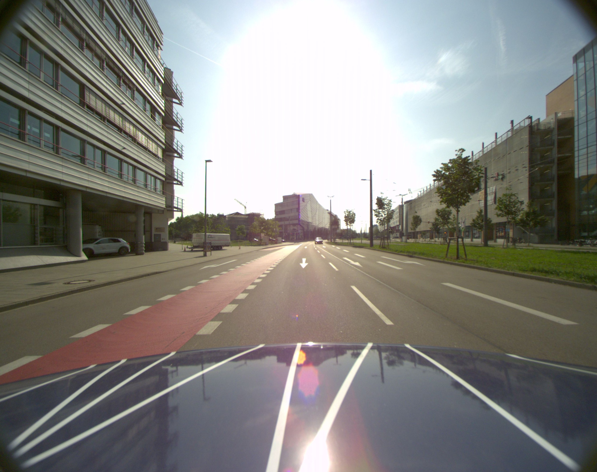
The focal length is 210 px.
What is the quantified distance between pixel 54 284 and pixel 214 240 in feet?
61.8

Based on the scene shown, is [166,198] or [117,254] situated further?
[166,198]

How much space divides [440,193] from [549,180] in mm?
45491

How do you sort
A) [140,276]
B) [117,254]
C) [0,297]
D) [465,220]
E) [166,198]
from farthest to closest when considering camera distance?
1. [465,220]
2. [166,198]
3. [117,254]
4. [140,276]
5. [0,297]

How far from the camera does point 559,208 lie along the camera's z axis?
123ft

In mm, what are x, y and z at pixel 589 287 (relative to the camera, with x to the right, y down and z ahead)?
(7817, 1337, 5650)

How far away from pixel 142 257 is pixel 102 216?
9163 millimetres

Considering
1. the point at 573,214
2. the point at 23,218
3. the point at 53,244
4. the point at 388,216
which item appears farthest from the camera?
the point at 573,214

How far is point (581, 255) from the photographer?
15327mm

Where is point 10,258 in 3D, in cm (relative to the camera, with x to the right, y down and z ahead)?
(-1301, 91, 942)

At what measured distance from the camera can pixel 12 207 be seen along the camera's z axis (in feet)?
35.1

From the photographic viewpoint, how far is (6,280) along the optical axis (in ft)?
26.6

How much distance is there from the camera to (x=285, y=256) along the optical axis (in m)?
18.1

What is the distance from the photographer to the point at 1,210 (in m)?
9.42

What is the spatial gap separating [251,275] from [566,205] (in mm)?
57569

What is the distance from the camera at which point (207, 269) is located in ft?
37.6

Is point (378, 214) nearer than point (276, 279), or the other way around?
point (276, 279)

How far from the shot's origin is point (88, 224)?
733 inches

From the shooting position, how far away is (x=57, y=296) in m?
6.10

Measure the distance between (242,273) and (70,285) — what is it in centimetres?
596

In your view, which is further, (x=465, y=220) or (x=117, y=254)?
(x=465, y=220)

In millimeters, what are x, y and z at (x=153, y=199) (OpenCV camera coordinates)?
(-13326, -3538, 19077)

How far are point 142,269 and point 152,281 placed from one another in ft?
11.6
